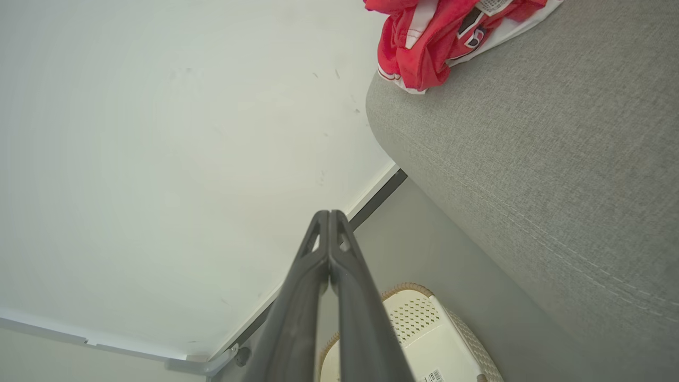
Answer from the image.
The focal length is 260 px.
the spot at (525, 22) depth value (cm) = 19.9
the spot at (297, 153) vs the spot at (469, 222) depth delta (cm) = 39.3
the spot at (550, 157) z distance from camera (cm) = 16.6
